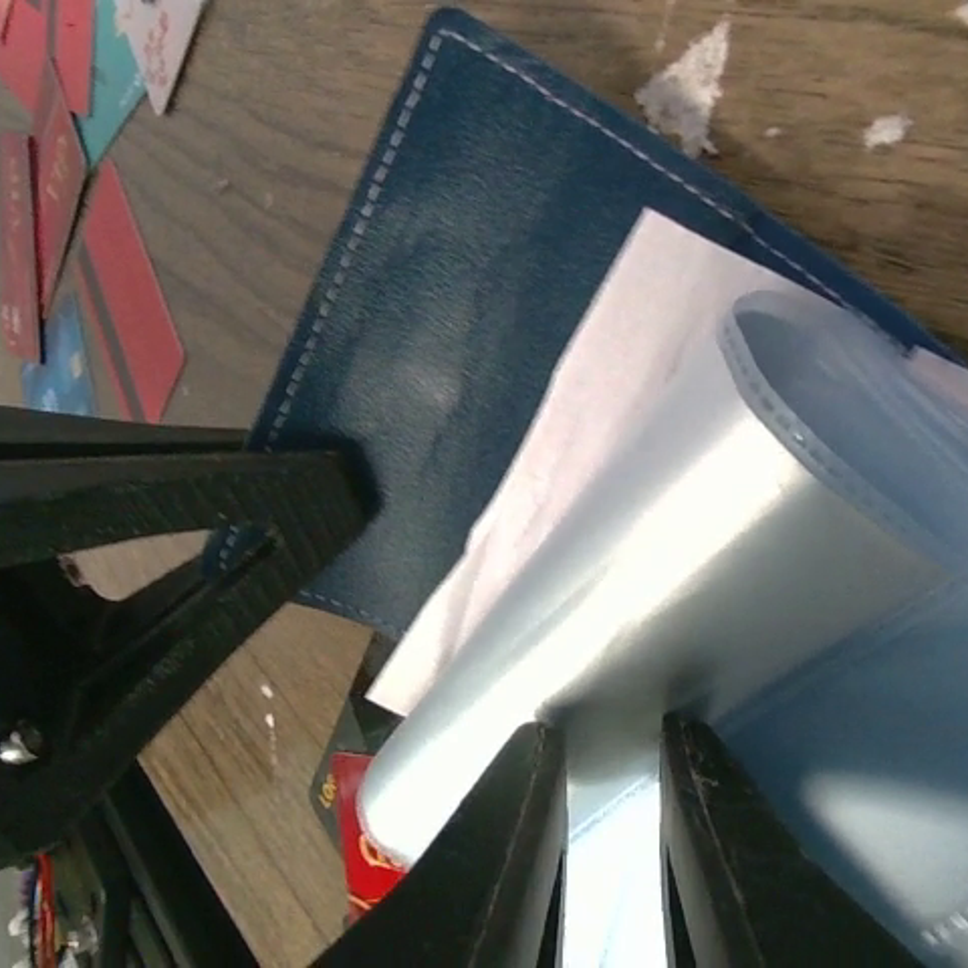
Which half of the frame is the worse place to drop a tool that must not touch the red VIP card at (126, 303), left or right?

left

If the gripper slid straight sideways into the red VIP card at (126, 303), which side of the red VIP card at (126, 303), as the camera sees it, would take the hit, left or right?

right

To push the red plastic card at (23, 331) toward the gripper, which side of it should your hand go on, right or left, as seen from the camera?

left

